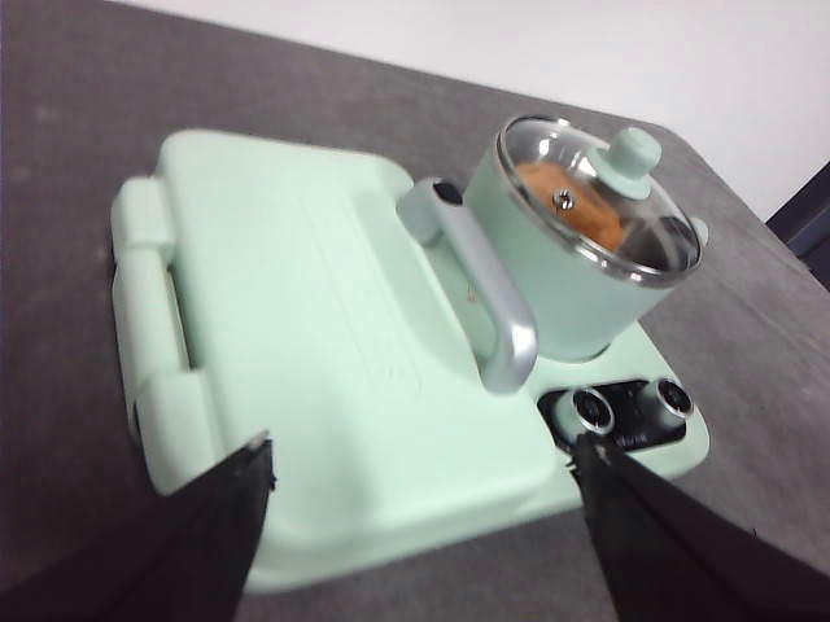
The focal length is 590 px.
Where does the small steamer located at (558, 277) sit, left or right, with respect to the gripper?
From what I can see, right.

Quick check: fingertips to the flat hinged grill plate located at (300, 337), along the approach axis, how far?
The flat hinged grill plate located at (300, 337) is 15.2 centimeters ahead.

How much distance separates the camera from the small steamer located at (558, 277)?
I'd estimate 35.2 centimeters.

Is the flat hinged grill plate located at (300, 337) right of the gripper or left of it?
Easy: left.

